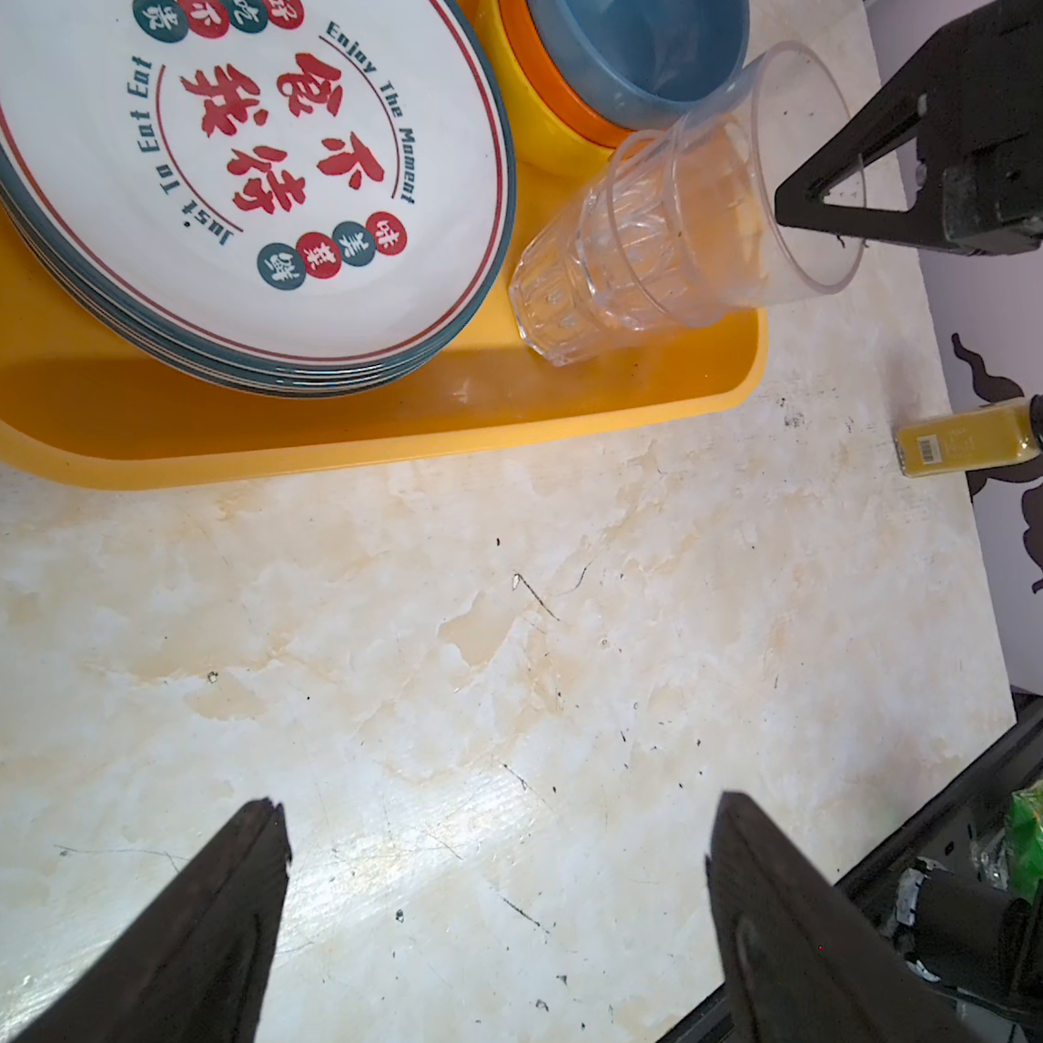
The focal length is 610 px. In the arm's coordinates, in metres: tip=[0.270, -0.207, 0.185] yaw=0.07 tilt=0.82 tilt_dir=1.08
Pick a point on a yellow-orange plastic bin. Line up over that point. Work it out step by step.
Yellow-orange plastic bin: at (12, 362)
Where the gripper would land: (262, 707)
Gap right in the image ~ -0.093 m
Gap up in the image ~ 0.113 m
Image right, in the arm's axes = (cos(yaw), sin(yaw)) = (cos(0.07), sin(0.07)) = (0.998, 0.070)
Image up, in the arm's axes = (-sin(yaw), cos(yaw)) = (-0.070, 0.998)
Move = gap right * image right + gap up * image up = -0.093 * (0.998, 0.070) + 0.113 * (-0.070, 0.998) = (-0.101, 0.106) m
New position = tip + move = (0.270, -0.207) + (-0.101, 0.106) = (0.169, -0.101) m
Distance to move = sqrt((-0.101)**2 + 0.106**2) = 0.146 m
Lined up to begin with (within 0.02 m)? 0.146 >= 0.02, so no
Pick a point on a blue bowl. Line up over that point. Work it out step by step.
Blue bowl: at (643, 32)
Where the gripper would land: (262, 707)
Gap right in the image ~ 0.148 m
Gap up in the image ~ 0.303 m
Image right, in the arm's axes = (cos(yaw), sin(yaw)) = (cos(0.07), sin(0.07)) = (0.998, 0.070)
Image up, in the arm's axes = (-sin(yaw), cos(yaw)) = (-0.070, 0.998)
Move = gap right * image right + gap up * image up = 0.148 * (0.998, 0.070) + 0.303 * (-0.070, 0.998) = (0.126, 0.313) m
New position = tip + move = (0.270, -0.207) + (0.126, 0.313) = (0.396, 0.106) m
Distance to move = sqrt(0.126**2 + 0.313**2) = 0.337 m
Lined up to begin with (within 0.02 m)? 0.337 >= 0.02, so no
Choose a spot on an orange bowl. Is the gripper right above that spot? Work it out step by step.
Orange bowl: at (588, 123)
Where the gripper would land: (262, 707)
Gap right in the image ~ 0.110 m
Gap up in the image ~ 0.239 m
Image right, in the arm's axes = (cos(yaw), sin(yaw)) = (cos(0.07), sin(0.07)) = (0.998, 0.070)
Image up, in the arm's axes = (-sin(yaw), cos(yaw)) = (-0.070, 0.998)
Move = gap right * image right + gap up * image up = 0.110 * (0.998, 0.070) + 0.239 * (-0.070, 0.998) = (0.093, 0.246) m
New position = tip + move = (0.270, -0.207) + (0.093, 0.246) = (0.363, 0.039) m
Distance to move = sqrt(0.093**2 + 0.246**2) = 0.263 m
Lined up (within 0.02 m)? 0.263 >= 0.02, so no
